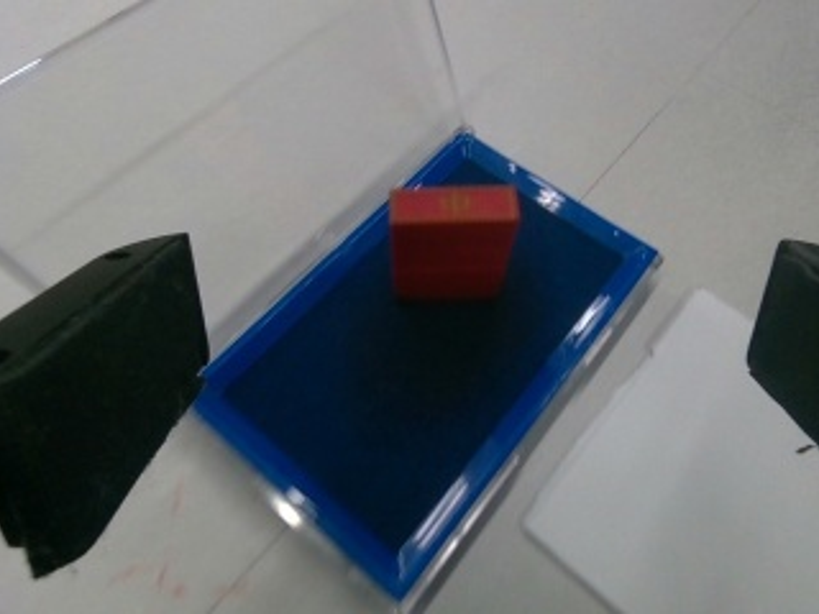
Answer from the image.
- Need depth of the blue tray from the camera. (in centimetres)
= 15.9
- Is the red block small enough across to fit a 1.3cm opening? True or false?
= false
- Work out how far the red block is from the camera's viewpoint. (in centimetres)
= 13.8
